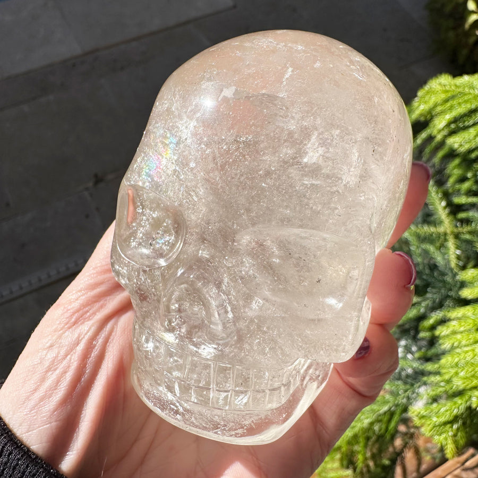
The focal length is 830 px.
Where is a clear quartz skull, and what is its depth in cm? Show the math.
Pixel: (258, 228)
Edge pixels: (204, 435), (309, 33)
Size in the image = sqrt((309 - 204)**2 + (435 - 33)**2) = 415 px
Real size ~ 10.5 cm
Distance from the camera = focal length * real size / size in the image = 830 * 10.5 / 415 = 21.0 cm
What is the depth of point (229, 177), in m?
0.20
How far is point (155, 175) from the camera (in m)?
0.21
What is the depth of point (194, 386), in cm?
21.9
